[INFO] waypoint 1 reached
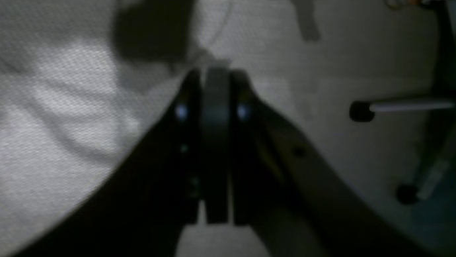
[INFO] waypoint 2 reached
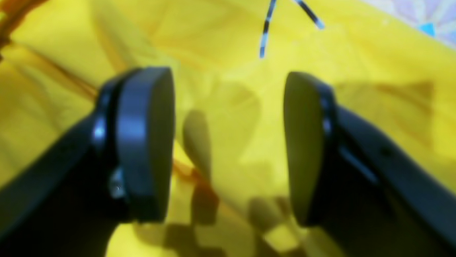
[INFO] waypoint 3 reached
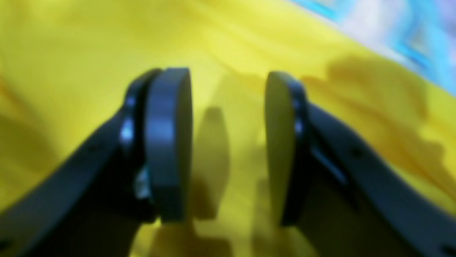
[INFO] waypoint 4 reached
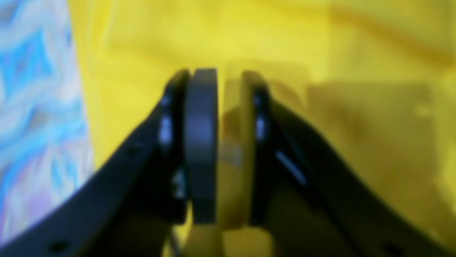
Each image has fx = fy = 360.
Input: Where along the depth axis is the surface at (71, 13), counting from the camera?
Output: 18.4 centimetres
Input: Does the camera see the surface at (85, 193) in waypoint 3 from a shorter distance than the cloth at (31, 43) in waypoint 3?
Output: yep
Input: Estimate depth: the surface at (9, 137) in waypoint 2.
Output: 16.6 centimetres
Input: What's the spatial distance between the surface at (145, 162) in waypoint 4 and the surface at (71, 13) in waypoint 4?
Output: 13.9 centimetres
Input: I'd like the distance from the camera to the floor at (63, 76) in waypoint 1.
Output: 80.1 centimetres
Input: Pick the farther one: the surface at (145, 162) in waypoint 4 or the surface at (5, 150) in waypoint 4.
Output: the surface at (5, 150) in waypoint 4
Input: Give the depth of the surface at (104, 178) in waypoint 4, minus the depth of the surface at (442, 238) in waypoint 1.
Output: -130.7 centimetres
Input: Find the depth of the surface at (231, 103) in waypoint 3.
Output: 18.0 centimetres
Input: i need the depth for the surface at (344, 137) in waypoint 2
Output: 8.3 centimetres
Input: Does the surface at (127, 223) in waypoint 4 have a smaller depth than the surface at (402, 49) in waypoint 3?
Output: yep
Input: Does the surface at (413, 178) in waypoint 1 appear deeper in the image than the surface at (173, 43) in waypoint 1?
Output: yep
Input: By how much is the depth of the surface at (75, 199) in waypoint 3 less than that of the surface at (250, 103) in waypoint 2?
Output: 8.6 centimetres
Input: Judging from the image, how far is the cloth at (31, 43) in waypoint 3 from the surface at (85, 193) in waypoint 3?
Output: 15.1 centimetres
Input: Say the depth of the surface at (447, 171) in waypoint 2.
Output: 16.1 centimetres
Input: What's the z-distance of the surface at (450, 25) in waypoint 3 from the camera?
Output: 17.6 centimetres
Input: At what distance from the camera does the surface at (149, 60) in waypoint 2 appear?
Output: 15.7 centimetres
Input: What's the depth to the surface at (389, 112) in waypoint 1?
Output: 115.7 centimetres
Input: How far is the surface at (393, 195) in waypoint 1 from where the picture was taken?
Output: 125.3 centimetres
